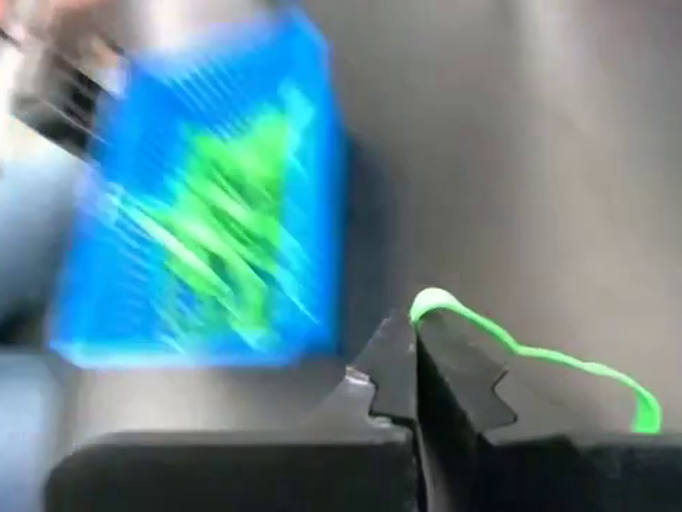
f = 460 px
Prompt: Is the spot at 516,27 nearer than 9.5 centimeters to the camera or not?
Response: no

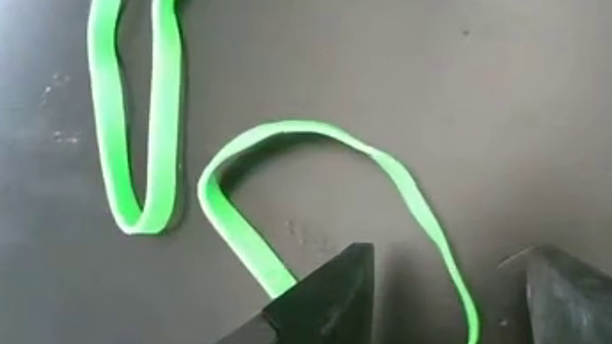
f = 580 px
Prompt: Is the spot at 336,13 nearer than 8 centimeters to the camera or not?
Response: no

